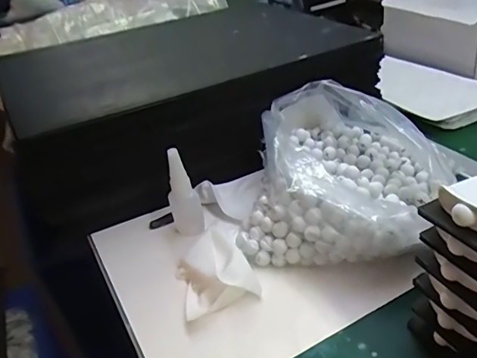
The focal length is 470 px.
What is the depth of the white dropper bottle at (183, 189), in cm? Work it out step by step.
Edge pixels: (169, 148), (194, 235)
True span: about 9.9 cm
Span in pixels = sqrt((194 - 169)^2 + (235 - 148)^2) = 91 px
Depth = focal length * true span / span in pixels = 470 * 9.9 / 91 = 51.1 cm
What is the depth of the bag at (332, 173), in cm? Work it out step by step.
Edge pixels: (262, 180), (455, 180)
True span: about 21.7 cm
Span in pixels = 455 - 262 = 193 px
Depth = focal length * true span / span in pixels = 470 * 21.7 / 193 = 52.8 cm
